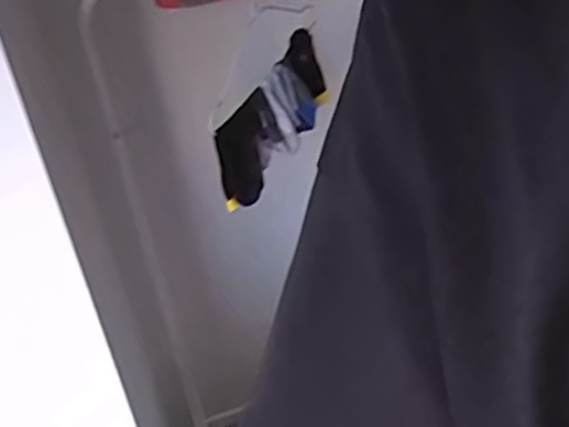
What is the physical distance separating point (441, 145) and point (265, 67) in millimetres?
972

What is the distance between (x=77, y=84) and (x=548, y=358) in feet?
3.427

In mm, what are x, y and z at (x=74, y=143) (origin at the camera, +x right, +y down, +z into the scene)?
(-342, -114, 1154)

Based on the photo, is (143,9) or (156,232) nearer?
(143,9)

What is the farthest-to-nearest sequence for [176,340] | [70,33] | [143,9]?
[176,340] > [143,9] > [70,33]

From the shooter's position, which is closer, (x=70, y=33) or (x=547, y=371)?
(x=547, y=371)

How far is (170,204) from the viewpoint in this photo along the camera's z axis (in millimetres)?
1491

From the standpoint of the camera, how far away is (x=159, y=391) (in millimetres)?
1629

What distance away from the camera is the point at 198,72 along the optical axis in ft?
4.853

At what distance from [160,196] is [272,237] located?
1.445 feet

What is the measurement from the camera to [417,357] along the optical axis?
28.4cm

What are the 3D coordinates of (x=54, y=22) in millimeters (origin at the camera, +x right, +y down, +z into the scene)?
(-329, -273, 1015)

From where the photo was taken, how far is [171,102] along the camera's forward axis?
1393 mm

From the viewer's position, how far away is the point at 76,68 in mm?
1128

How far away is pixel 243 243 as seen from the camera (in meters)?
1.748

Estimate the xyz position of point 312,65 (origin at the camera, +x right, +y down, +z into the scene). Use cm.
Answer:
(5.0, -26.6, 126.6)

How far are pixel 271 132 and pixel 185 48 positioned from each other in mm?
373

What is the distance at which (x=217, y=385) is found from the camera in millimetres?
1764

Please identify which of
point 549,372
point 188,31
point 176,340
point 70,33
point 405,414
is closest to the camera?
point 549,372

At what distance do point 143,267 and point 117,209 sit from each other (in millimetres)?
192

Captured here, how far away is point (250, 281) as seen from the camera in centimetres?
179.2

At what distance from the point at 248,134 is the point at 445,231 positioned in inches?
34.57
